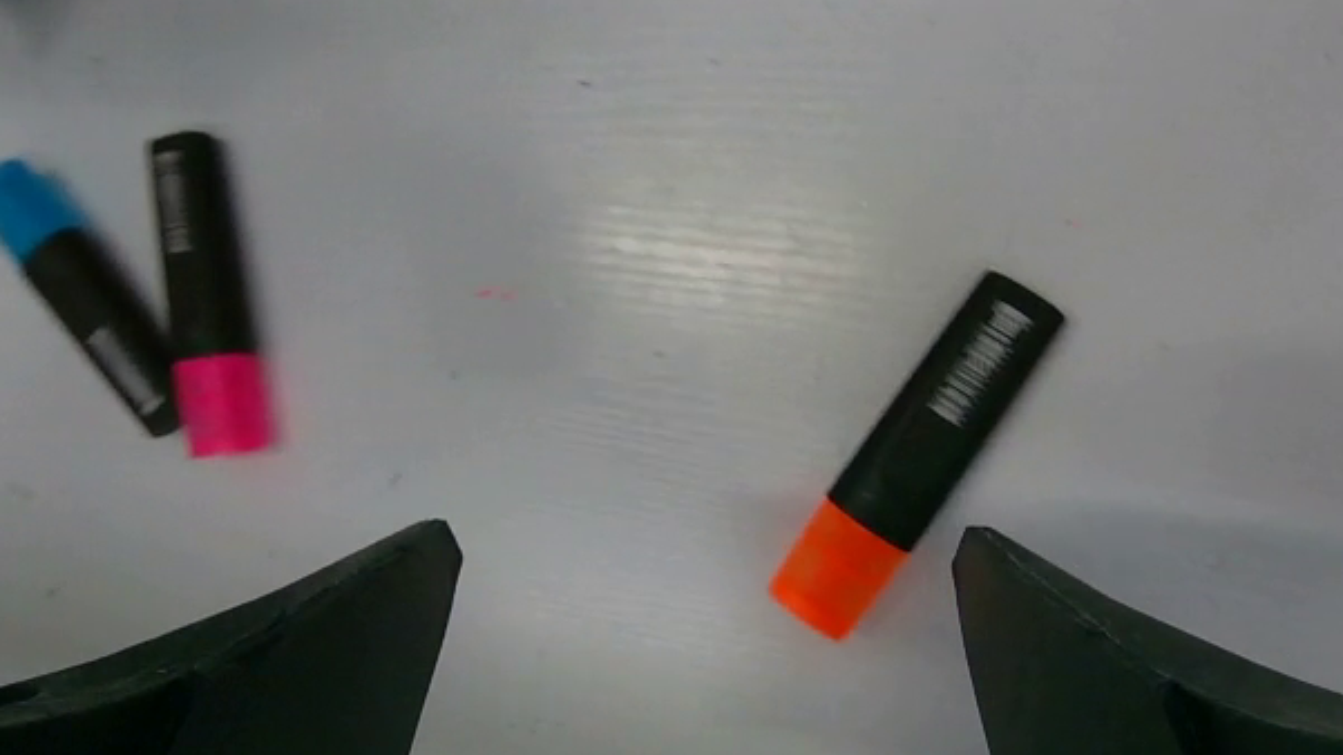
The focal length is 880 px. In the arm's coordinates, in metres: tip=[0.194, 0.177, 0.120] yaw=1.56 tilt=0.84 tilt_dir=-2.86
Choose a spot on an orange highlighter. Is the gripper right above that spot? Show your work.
Orange highlighter: at (919, 454)
Spot straight below the gripper: (827, 479)
Gap right in the picture ~ 0.027 m
Gap up in the picture ~ 0.009 m
Picture right, in the arm's axes = (cos(yaw), sin(yaw)) = (cos(1.56), sin(1.56)) = (0.011, 1.000)
Picture up, in the arm's axes = (-sin(yaw), cos(yaw)) = (-1.000, 0.011)
Move = gap right * picture right + gap up * picture up = 0.027 * (0.011, 1.000) + 0.009 * (-1.000, 0.011) = (-0.009, 0.027) m
Target = tip + move = (0.194, 0.177) + (-0.009, 0.027) = (0.185, 0.204) m
Length of the move = sqrt((-0.009)**2 + 0.027**2) = 0.028 m
Lined up (within 0.02 m)? 0.028 >= 0.02, so no
